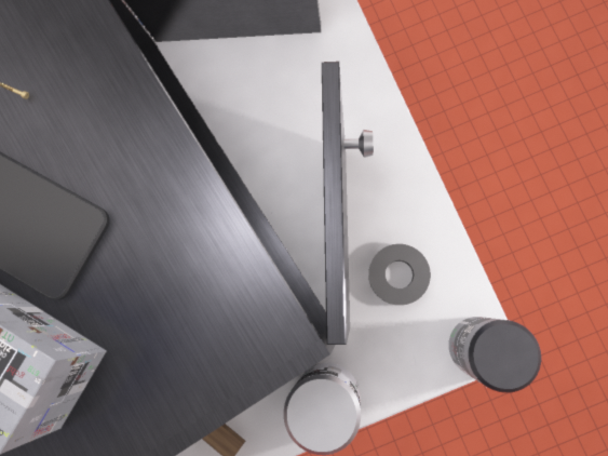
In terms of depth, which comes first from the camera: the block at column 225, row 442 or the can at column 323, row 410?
the can

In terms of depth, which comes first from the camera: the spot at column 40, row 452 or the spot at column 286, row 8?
the spot at column 40, row 452

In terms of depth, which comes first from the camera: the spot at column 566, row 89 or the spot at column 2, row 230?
the spot at column 2, row 230

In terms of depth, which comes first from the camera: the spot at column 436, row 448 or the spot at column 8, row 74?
the spot at column 8, row 74

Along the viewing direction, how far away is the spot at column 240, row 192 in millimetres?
673 mm

